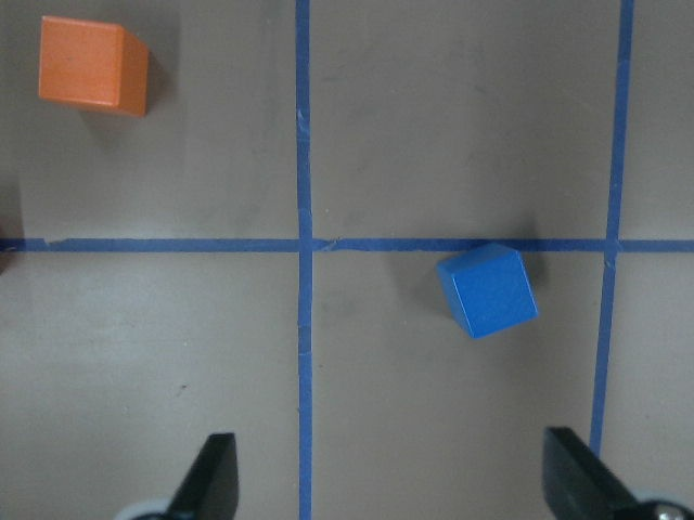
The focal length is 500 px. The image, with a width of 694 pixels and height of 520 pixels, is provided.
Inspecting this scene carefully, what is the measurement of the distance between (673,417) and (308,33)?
0.422 meters

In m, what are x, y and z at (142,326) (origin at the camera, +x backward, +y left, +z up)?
(-0.382, 0.156, -0.050)

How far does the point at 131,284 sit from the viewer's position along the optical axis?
377mm

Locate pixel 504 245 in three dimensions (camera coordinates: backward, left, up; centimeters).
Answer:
(-38.8, -12.0, 1.1)

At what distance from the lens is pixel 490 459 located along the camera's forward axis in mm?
413

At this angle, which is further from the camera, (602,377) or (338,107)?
(602,377)

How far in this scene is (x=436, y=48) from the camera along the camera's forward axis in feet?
1.199

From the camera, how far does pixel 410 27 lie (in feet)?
1.189

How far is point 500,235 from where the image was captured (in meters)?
0.387

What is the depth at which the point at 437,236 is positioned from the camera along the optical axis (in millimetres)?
385

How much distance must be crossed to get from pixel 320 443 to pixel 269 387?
0.062 metres

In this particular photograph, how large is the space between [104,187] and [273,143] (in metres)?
0.127

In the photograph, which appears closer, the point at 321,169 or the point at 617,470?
the point at 321,169

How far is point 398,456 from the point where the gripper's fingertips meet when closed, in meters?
0.269

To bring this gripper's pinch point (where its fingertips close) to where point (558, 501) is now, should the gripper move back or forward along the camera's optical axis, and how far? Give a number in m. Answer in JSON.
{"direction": "back", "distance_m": 0.026}

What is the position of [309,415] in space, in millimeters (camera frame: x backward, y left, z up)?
(-399, 31, -123)

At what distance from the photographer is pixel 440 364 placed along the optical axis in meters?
0.399

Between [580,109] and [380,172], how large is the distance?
0.158 meters

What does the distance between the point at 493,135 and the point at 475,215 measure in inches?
2.37

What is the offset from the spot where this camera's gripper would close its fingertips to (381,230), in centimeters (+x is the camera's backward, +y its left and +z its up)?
(-22.2, -1.2, 8.0)

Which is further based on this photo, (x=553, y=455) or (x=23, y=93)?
(x=23, y=93)

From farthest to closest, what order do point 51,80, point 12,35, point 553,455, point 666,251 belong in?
point 666,251 → point 12,35 → point 51,80 → point 553,455

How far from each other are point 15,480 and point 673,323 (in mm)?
538

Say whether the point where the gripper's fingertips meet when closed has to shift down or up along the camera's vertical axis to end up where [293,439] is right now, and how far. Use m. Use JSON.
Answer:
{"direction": "down", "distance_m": 0.085}

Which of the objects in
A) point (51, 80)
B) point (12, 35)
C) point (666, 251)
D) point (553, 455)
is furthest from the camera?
point (666, 251)

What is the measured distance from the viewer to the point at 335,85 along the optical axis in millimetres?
365

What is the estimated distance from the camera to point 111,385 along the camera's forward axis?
38.7cm
